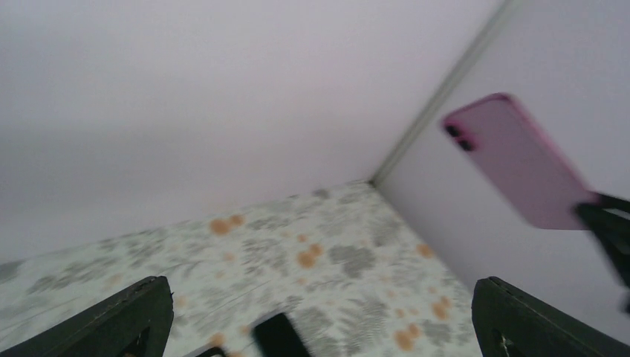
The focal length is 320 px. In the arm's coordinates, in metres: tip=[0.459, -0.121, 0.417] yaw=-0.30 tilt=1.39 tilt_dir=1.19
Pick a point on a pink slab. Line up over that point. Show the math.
Pink slab: pixel (520, 167)
Spot straight below the gripper: below the picture
Offset right in the picture ≈ 0.175 m
Offset up in the picture ≈ 0.161 m
Picture right, in the arm's axes = (cos(yaw), sin(yaw)) = (cos(-0.30), sin(-0.30)) = (0.955, -0.296)
Picture up, in the arm's axes = (-sin(yaw), cos(yaw)) = (0.296, 0.955)
Move = offset right × picture right + offset up × picture up = 0.175 × (0.955, -0.296) + 0.161 × (0.296, 0.955) = (0.215, 0.102) m
Target = tip + move = (0.459, -0.121) + (0.215, 0.102) = (0.674, -0.019) m
Length of the move = √(0.215² + 0.102²) = 0.238 m
Already lined up (within 0.02 m)? 0.238 ≥ 0.02, so no
